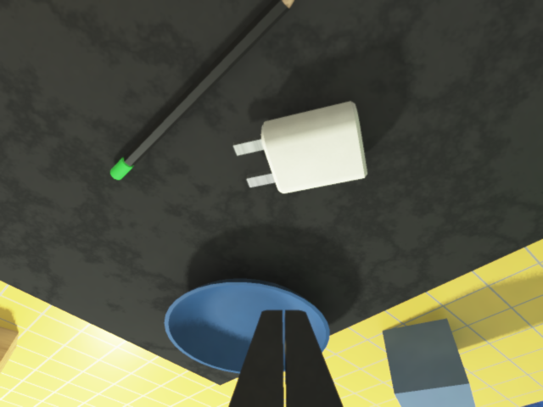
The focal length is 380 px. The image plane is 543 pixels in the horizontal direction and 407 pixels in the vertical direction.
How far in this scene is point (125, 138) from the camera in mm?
215

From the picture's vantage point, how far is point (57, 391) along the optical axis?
437 millimetres

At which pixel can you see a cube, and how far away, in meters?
(427, 366), 0.290 meters

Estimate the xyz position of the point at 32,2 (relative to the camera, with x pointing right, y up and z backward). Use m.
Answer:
(-0.107, 0.090, -0.172)

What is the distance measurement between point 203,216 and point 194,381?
0.781 feet

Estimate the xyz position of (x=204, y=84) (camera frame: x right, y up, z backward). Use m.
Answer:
(-0.032, 0.057, -0.185)

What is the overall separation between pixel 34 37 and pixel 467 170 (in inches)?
9.21

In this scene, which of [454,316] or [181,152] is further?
[454,316]

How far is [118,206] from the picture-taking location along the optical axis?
248 mm

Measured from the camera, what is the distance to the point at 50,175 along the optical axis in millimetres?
235

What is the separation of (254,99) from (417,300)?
8.05 inches

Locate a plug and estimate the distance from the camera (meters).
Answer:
(309, 149), 0.189 meters

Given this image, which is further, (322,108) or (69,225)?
(69,225)

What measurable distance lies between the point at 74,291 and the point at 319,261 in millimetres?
199

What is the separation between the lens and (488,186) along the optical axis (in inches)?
8.80

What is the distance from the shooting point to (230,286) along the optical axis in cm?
28.8

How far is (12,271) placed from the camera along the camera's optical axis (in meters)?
0.298

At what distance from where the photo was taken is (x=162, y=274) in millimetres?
290

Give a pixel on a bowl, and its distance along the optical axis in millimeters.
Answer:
[232,320], 318 millimeters

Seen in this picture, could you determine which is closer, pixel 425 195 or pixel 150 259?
pixel 425 195
